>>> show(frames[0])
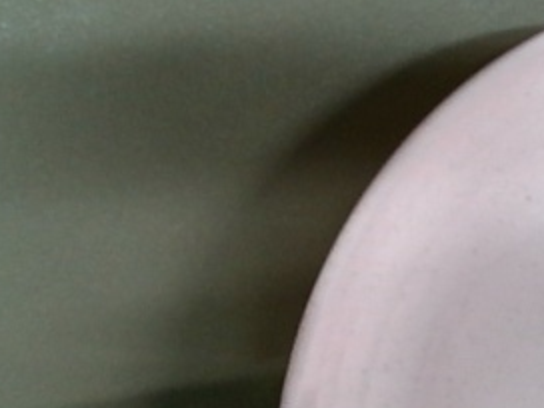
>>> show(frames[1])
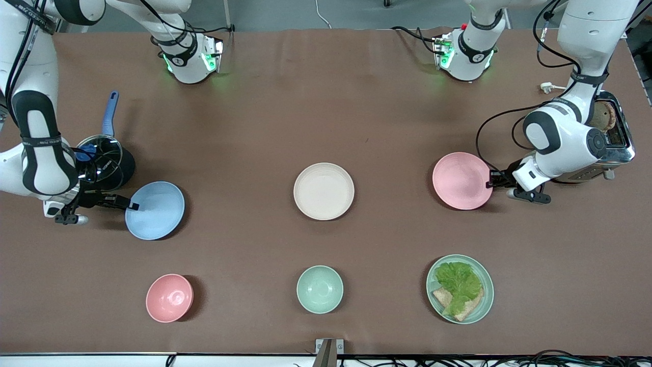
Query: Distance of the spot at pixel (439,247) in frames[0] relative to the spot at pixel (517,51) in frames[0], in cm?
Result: ~4 centimetres.
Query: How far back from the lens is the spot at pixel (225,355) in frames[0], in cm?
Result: ~16 centimetres.
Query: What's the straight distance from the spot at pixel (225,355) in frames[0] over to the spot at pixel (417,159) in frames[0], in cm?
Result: ~6 centimetres.
